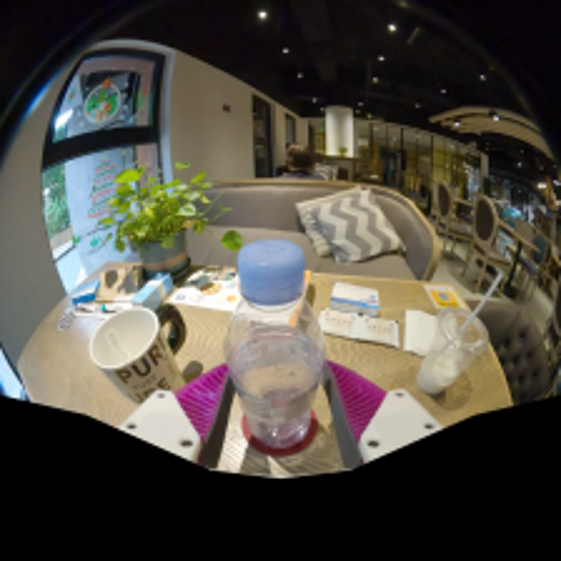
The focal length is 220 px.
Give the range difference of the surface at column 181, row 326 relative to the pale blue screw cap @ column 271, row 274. 16.7 cm
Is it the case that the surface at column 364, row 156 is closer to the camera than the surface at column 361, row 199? no
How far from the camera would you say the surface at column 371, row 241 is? 103.6 cm
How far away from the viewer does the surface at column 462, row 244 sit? 286.4 cm
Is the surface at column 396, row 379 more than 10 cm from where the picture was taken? yes
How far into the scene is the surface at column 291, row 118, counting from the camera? 458.8 cm
